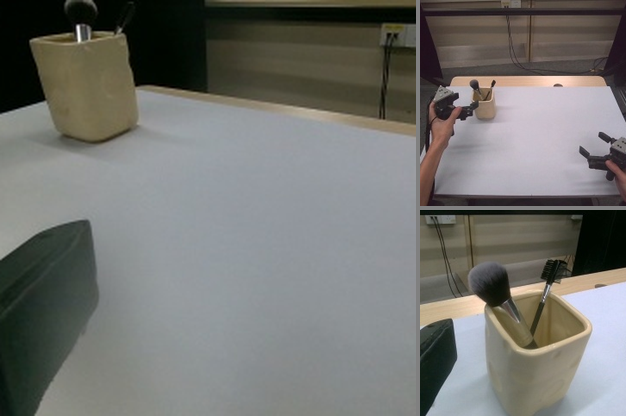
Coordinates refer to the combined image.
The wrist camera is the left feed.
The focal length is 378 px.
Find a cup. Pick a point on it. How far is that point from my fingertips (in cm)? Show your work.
Where the fingertips would meet: at (273, 229), depth ≈ 11.2 cm
Cup: at (87, 83), depth ≈ 39.5 cm
Ahead = object depth - fingertip depth = 39.5 - 11.2 = 28.3 cm
Right of the fingertips ≈ -17.3 cm
Down from the fingertips ≈ -13.6 cm
Distance = √(ahead² + right² + down²) = √(28.3² + (-17.3)² + (-13.6)²) = 35.8 cm
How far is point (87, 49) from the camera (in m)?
0.381
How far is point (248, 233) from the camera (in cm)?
27.0
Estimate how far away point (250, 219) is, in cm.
28.4
